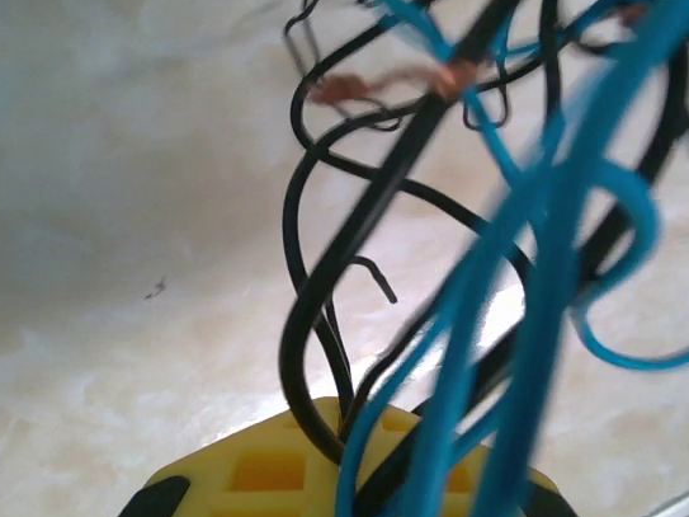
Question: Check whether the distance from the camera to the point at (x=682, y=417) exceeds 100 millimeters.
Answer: yes

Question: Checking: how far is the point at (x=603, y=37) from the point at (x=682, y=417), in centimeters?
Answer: 15.9 centimeters

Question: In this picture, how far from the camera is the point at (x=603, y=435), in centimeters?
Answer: 20.5 centimeters

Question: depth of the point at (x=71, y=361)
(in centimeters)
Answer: 16.7 centimeters

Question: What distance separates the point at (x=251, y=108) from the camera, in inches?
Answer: 6.6 inches

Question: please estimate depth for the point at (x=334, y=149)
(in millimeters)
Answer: 173 millimeters

